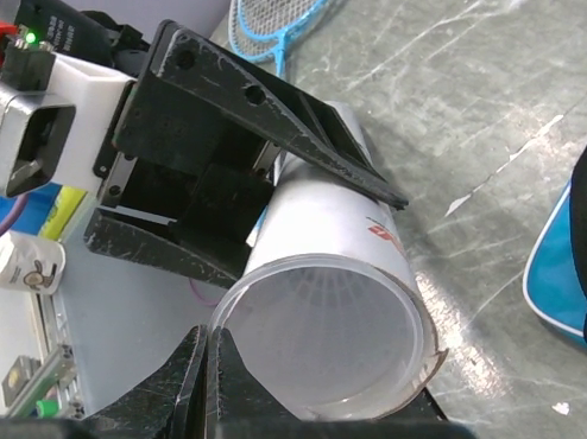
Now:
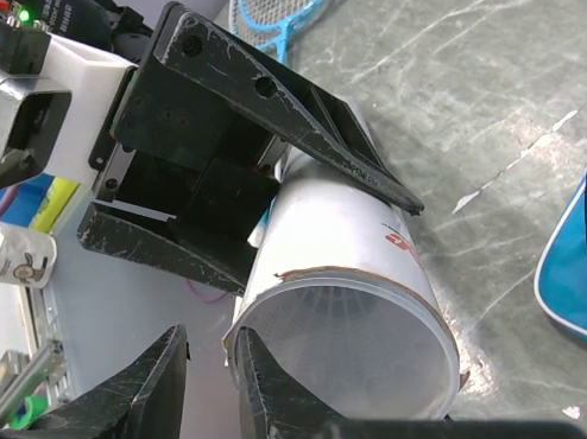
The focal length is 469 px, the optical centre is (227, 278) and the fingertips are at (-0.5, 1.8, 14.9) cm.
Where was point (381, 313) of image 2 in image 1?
[365, 297]
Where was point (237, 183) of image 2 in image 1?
[233, 186]
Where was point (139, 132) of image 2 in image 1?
[139, 141]
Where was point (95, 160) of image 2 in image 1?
[99, 169]
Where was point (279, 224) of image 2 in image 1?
[272, 222]
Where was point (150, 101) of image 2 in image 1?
[148, 112]
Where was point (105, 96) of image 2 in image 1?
[106, 109]
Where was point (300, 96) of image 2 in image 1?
[288, 103]
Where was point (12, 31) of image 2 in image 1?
[20, 52]
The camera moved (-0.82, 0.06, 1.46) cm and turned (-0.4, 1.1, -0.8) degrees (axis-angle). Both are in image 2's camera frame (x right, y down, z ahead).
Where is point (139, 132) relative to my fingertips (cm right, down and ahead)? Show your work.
Same point in image 1: (139, 141)
Lens distortion: small
With the camera's turn undone = (139, 141) rotated by (0.4, -1.1, 0.8) degrees = (131, 136)
Shift in x = 131 − 139 = -8 px, too small to triangulate
Depth by eye ≈ 20.3 cm
Right of the camera = (x − centre x) × depth / focal length = (139 − 227) × 20.3 / 469 = -3.8 cm
Down from the camera = (y − centre y) × depth / focal length = (132 − 278) × 20.3 / 469 = -6.3 cm
Offset = (right, down, depth) − fingertips = (-3.8, -6.3, 20.3) − (-0.5, 1.8, 14.9) = (-3.3, -8.1, 5.4) cm
Between the fingers? no
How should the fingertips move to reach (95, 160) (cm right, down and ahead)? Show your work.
Same point in image 1: (99, 169)
Lens distortion: small
With the camera's turn undone = (99, 169) rotated by (0.4, -1.1, 0.8) degrees = (91, 163)
Shift in x = 91 − 95 = -4 px, too small to triangulate
Depth by eye ≈ 21.4 cm
Right of the camera = (x − centre x) × depth / focal length = (95 − 227) × 21.4 / 469 = -6.0 cm
Down from the camera = (y − centre y) × depth / focal length = (160 − 278) × 21.4 / 469 = -5.4 cm
Offset = (right, down, depth) − fingertips = (-6.0, -5.4, 21.4) − (-0.5, 1.8, 14.9) = (-5.5, -7.2, 6.5) cm
Between the fingers? no
